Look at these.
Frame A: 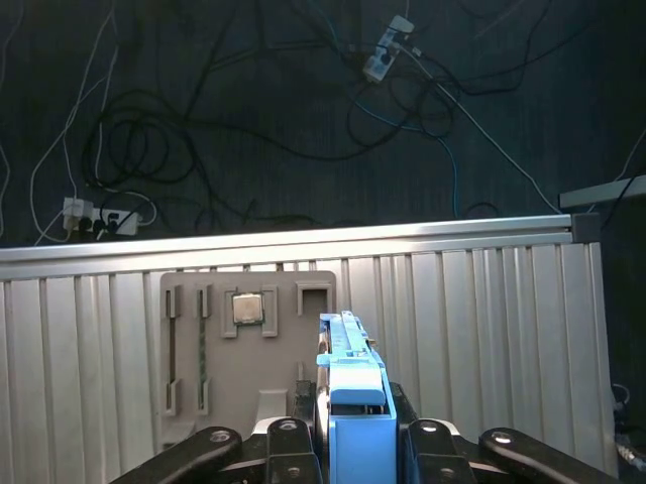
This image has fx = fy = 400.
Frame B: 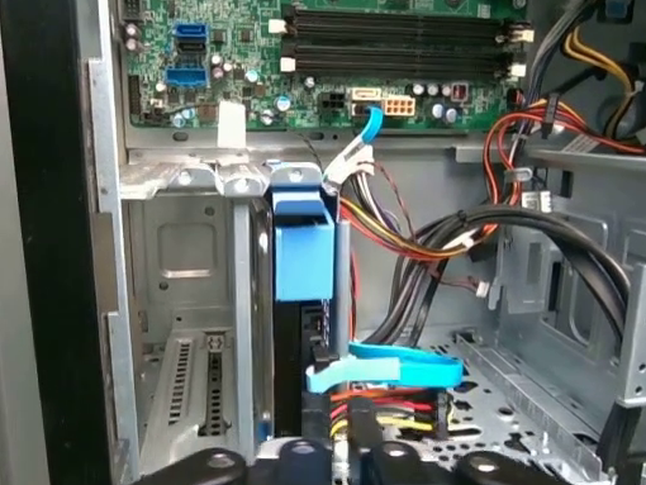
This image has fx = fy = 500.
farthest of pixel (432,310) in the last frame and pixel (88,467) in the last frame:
Pixel (432,310) in the last frame.
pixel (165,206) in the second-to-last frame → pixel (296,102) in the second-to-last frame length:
0.6 m.
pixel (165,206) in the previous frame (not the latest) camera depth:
1.3 m.
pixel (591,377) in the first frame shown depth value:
0.5 m.
